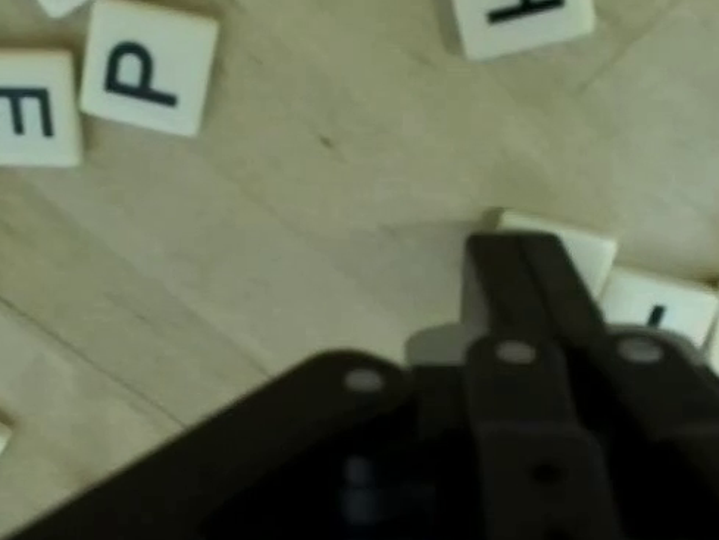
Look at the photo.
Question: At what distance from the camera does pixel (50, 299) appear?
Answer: 7.2 in.

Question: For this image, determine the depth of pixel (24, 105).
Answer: 6.4 in.

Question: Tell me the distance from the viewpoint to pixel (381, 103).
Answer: 6.5 in.

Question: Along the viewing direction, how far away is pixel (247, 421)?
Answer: 4.4 in.

